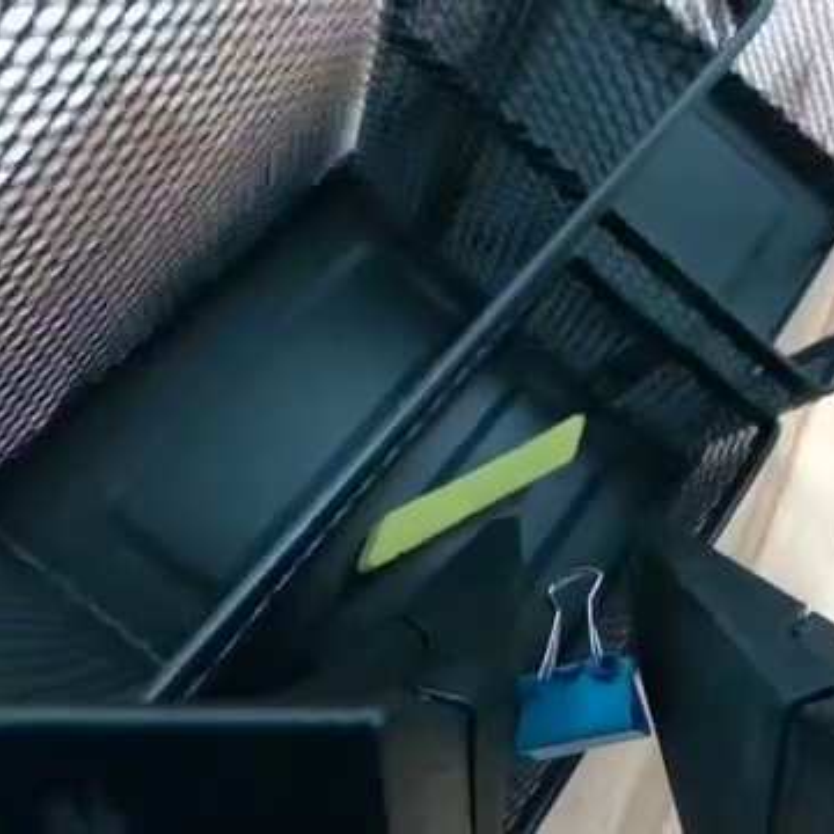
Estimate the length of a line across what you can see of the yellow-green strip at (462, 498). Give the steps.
Physical size ≈ 5.2 cm
Edge pixels: (362, 552), (579, 437)
Apparent size = √((579 − 362)² + (552 − 437)²) = 246 px
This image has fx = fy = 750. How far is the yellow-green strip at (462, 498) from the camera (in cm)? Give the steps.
Distance = focal length × physical size / apparent size = 750 × 5.2 / 246 = 15.9 cm
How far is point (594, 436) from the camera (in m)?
0.17
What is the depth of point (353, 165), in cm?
17.4
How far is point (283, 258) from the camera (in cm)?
16.4
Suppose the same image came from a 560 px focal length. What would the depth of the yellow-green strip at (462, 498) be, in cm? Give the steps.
Distance = focal length × physical size / apparent size = 560 × 5.2 / 246 = 11.8 cm
